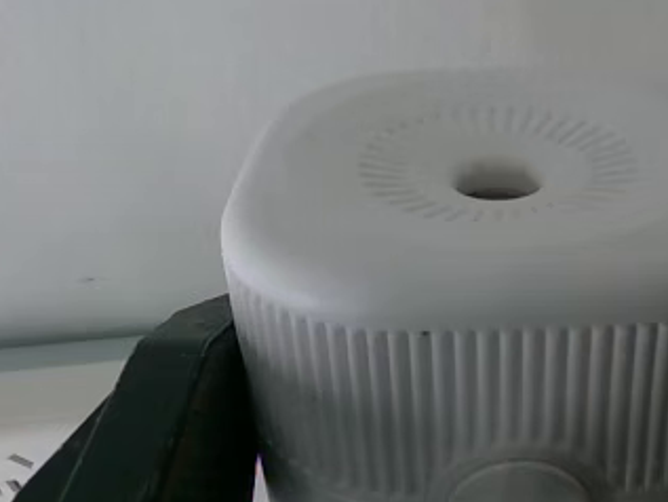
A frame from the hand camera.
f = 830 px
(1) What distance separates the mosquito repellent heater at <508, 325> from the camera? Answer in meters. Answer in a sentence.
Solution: From where the picture was taken, the mosquito repellent heater at <508, 325> is about 0.066 m away.
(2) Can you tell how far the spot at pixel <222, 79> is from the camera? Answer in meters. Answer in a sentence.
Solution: In camera coordinates, the spot at pixel <222, 79> has a depth of 0.187 m.
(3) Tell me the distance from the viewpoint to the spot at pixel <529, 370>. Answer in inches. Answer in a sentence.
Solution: In this image, the depth of the spot at pixel <529, 370> is roughly 2.6 in.
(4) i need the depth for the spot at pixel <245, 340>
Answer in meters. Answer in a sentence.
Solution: The distance from the camera to the spot at pixel <245, 340> is 0.079 m.
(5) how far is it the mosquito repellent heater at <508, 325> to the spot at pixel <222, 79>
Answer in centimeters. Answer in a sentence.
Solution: The vector from the mosquito repellent heater at <508, 325> to the spot at pixel <222, 79> has a length of 13.5 cm.
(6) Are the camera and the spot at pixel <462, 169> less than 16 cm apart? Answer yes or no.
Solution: yes
